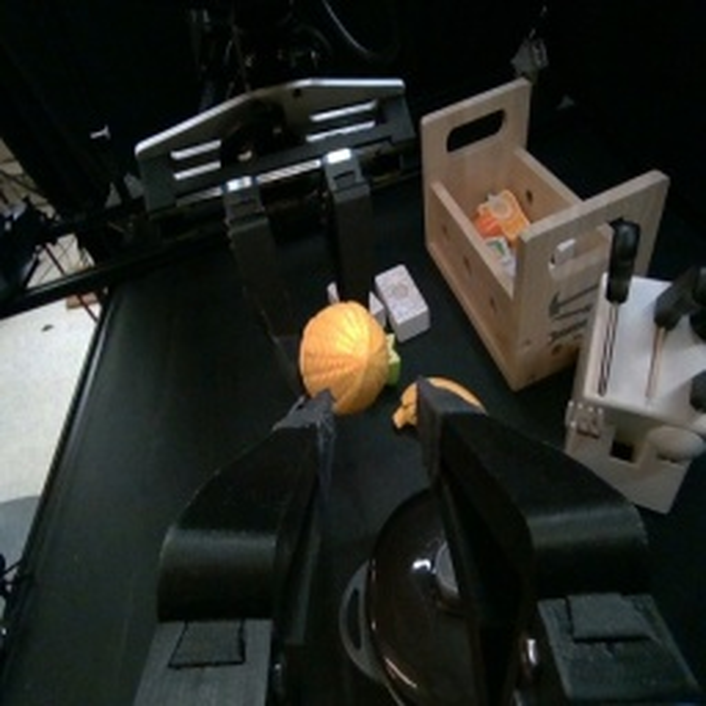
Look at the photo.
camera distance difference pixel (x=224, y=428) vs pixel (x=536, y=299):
11.2 cm
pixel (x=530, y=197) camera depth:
49.6 cm
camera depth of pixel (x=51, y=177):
67.2 cm
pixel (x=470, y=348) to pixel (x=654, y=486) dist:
20.0 cm
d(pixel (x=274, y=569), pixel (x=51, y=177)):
79.3 cm
